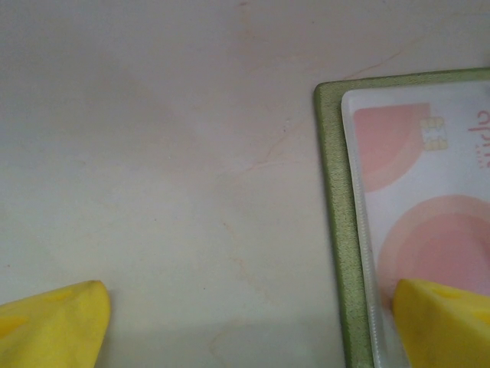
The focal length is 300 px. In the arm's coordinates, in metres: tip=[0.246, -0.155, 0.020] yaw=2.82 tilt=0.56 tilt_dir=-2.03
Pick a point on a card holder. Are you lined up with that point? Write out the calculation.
Card holder: at (331, 230)
Where the gripper would land: (248, 290)
Error right in the picture ~ 0.028 m
Error up in the picture ~ 0.019 m
Picture right, in the arm's axes = (cos(yaw), sin(yaw)) = (cos(2.82), sin(2.82)) = (-0.949, 0.316)
Picture up, in the arm's axes = (-sin(yaw), cos(yaw)) = (-0.316, -0.949)
Move = error right * picture right + error up * picture up = 0.028 * (-0.949, 0.316) + 0.019 * (-0.316, -0.949) = (-0.033, -0.009) m
Target = tip + move = (0.246, -0.155) + (-0.033, -0.009) = (0.213, -0.164) m
Length of the move = sqrt((-0.033)**2 + (-0.009)**2) = 0.034 m
Lined up (within 0.02 m)? 0.034 >= 0.02, so no
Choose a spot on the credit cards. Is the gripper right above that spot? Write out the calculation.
Credit cards: at (429, 192)
Where the gripper would land: (248, 290)
Error right in the picture ~ 0.064 m
Error up in the picture ~ 0.032 m
Picture right, in the arm's axes = (cos(yaw), sin(yaw)) = (cos(2.82), sin(2.82)) = (-0.949, 0.316)
Picture up, in the arm's axes = (-sin(yaw), cos(yaw)) = (-0.316, -0.949)
Move = error right * picture right + error up * picture up = 0.064 * (-0.949, 0.316) + 0.032 * (-0.316, -0.949) = (-0.071, -0.010) m
Target = tip + move = (0.246, -0.155) + (-0.071, -0.010) = (0.175, -0.165) m
Length of the move = sqrt((-0.071)**2 + (-0.010)**2) = 0.072 m
Lined up (within 0.02 m)? 0.072 >= 0.02, so no
